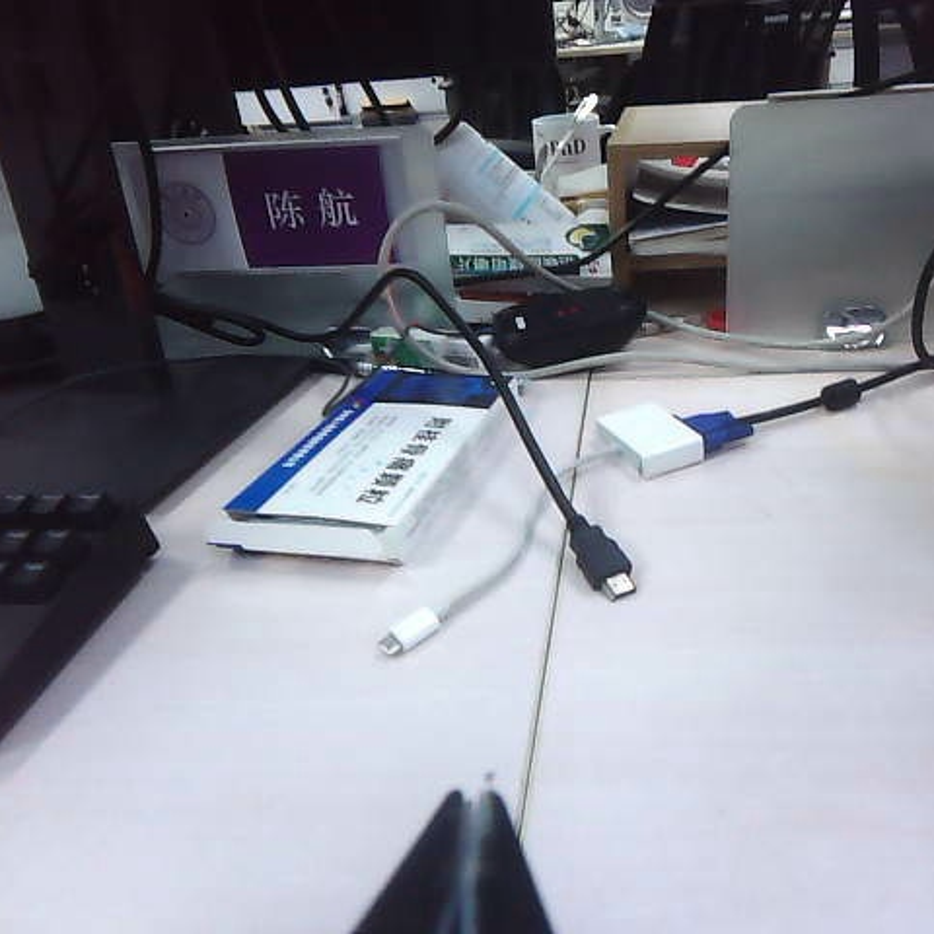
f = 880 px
Please estimate the fingertips' distance from the blue-and-white box near (359, 471).
14.8 inches from the fingertips.
Please estimate the fingertips' distance from the white adapter near (654, 438).
15.8 inches from the fingertips.
